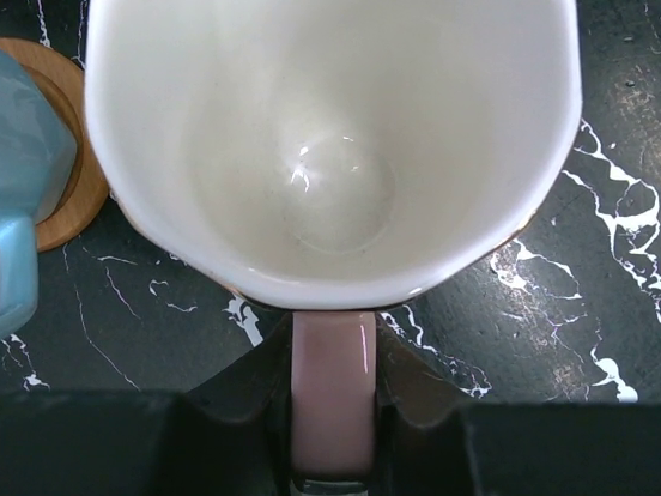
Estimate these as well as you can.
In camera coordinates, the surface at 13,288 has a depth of 0.14 metres.
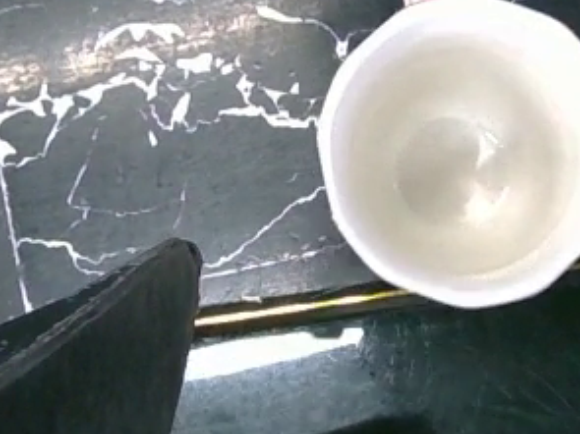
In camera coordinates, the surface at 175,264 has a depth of 0.14 metres.
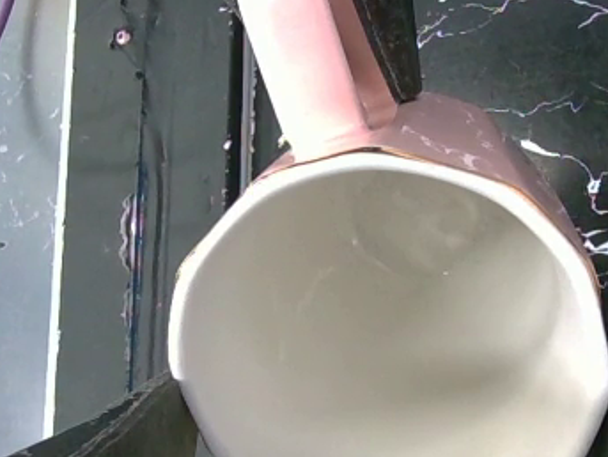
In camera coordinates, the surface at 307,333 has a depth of 0.16 metres.
